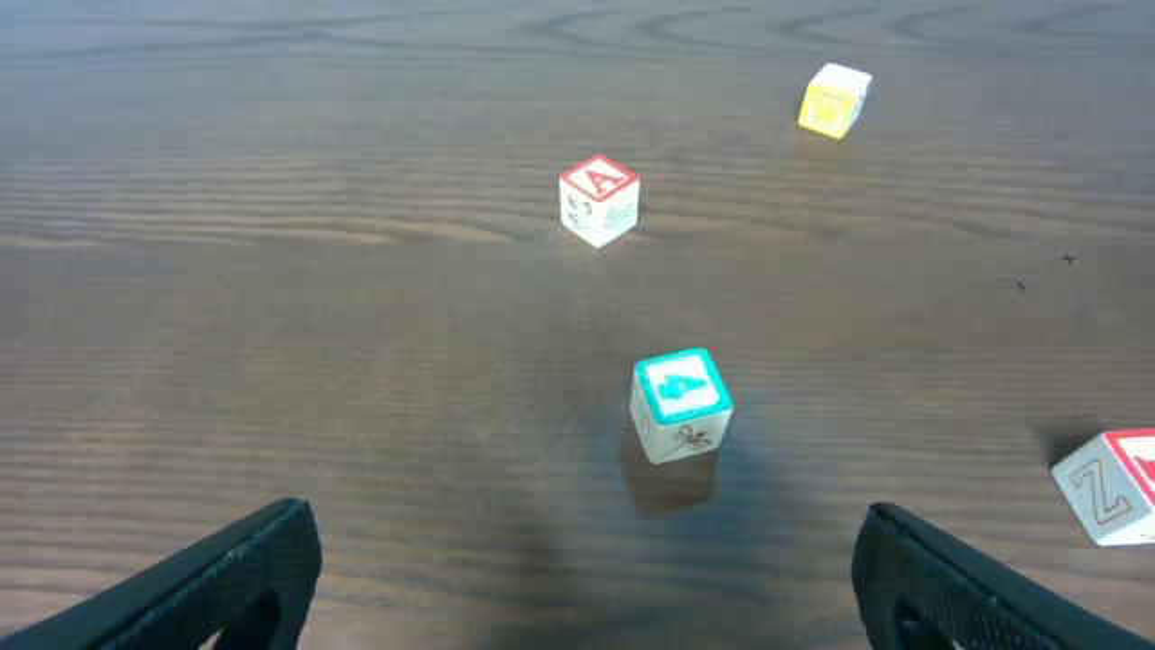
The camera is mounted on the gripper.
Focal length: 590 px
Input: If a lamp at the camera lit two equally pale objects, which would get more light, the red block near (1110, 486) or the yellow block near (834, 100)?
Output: The red block.
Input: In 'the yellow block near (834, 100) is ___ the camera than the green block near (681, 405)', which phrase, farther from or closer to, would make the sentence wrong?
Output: Closer to.
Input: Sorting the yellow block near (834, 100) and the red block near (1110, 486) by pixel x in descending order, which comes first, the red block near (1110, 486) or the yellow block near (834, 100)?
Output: The red block.
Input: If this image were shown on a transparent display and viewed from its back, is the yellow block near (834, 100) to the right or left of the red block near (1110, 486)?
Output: Right.
